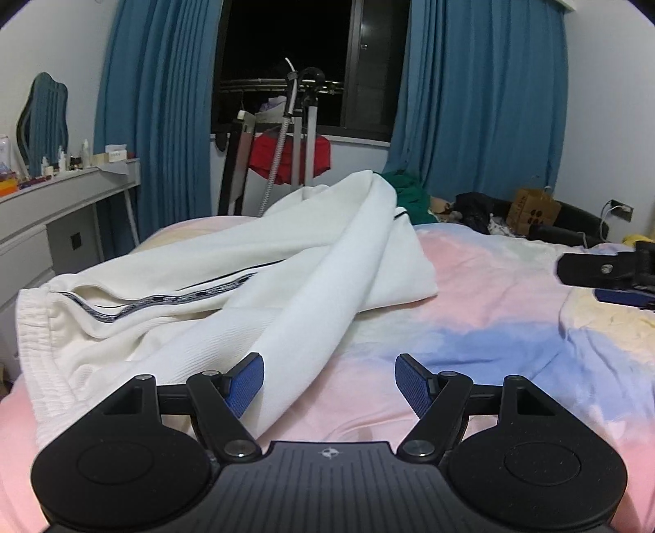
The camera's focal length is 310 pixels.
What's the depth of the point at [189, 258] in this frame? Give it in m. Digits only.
0.355
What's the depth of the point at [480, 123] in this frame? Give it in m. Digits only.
1.617
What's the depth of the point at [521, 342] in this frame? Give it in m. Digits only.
0.332
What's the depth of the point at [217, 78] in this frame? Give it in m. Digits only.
1.529
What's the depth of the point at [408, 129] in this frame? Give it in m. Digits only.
1.562
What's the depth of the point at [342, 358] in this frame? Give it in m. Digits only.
0.297
